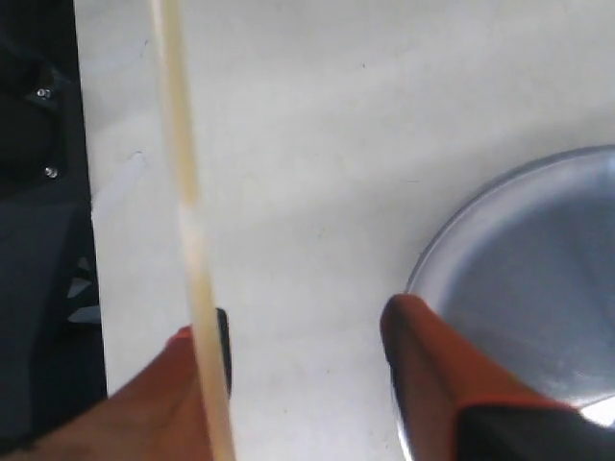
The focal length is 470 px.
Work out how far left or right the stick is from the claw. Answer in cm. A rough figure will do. That's 2 centimeters left.
